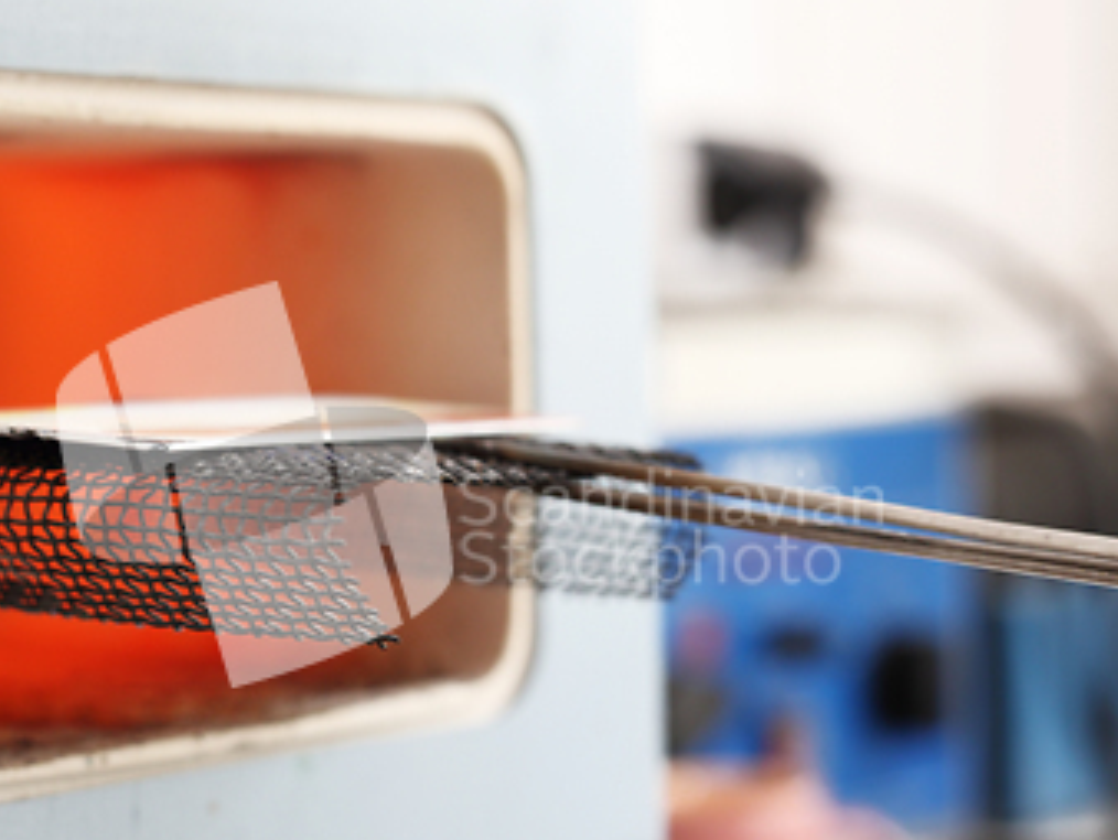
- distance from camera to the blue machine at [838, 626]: 113.2 cm.
